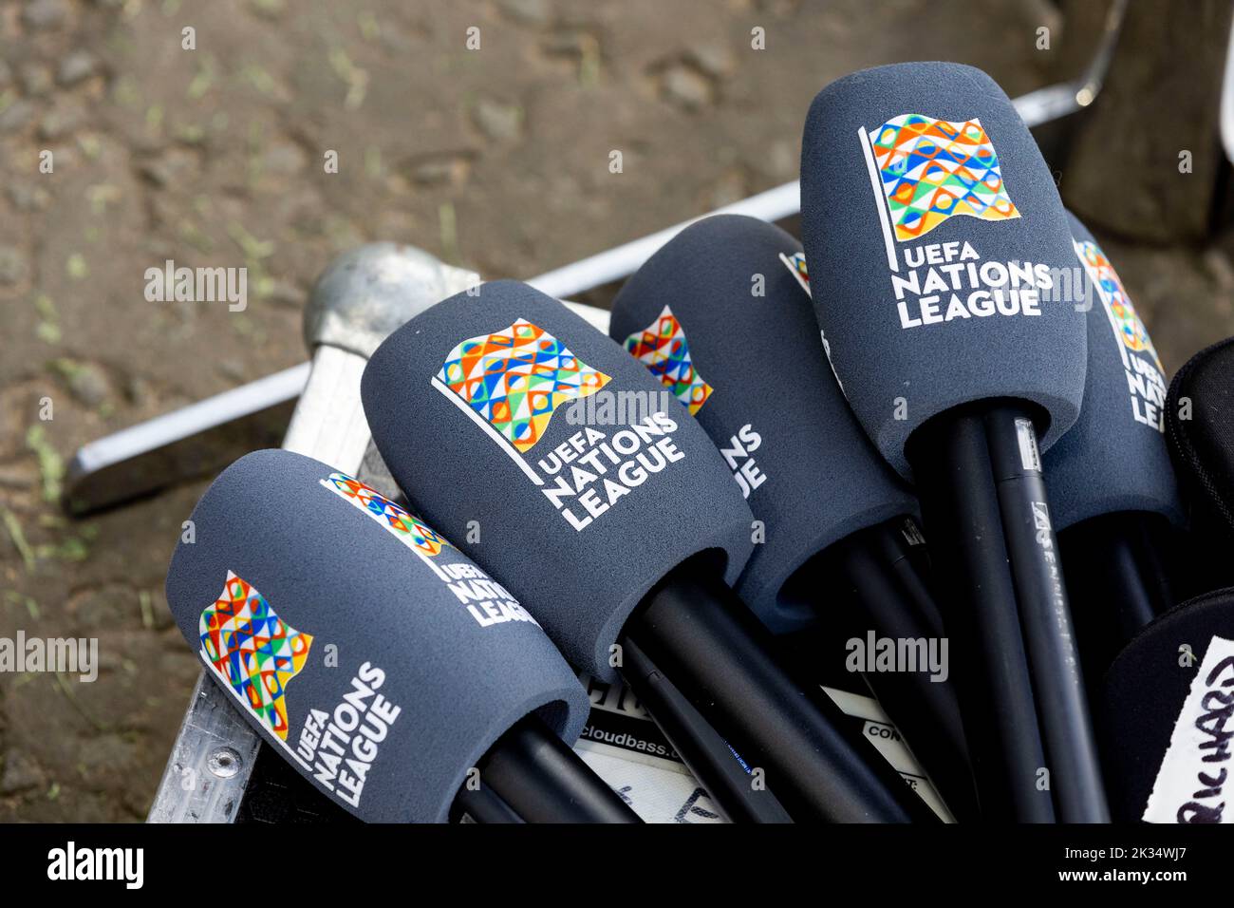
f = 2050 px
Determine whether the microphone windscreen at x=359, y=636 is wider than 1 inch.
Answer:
yes
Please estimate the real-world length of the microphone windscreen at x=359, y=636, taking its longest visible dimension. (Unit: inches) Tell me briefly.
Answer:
About 4.6 inches, I think.
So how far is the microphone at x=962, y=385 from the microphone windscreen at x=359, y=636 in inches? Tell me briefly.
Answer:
roughly 6.8 inches
